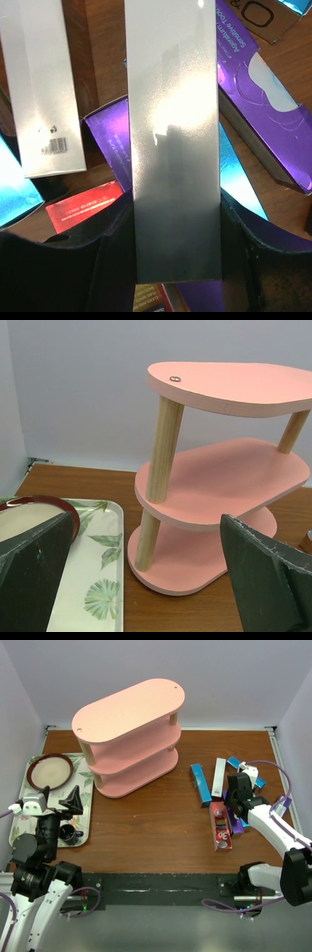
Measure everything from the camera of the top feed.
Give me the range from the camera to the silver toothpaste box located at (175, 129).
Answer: approximately 11.6 centimeters
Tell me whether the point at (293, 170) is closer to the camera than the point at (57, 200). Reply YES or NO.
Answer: YES
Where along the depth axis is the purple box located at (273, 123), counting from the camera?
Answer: approximately 17.2 centimeters
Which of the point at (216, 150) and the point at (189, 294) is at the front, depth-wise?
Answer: the point at (216, 150)
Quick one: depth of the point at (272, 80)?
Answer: approximately 17.0 centimeters
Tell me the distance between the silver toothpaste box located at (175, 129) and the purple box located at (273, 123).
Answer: approximately 9.3 centimeters
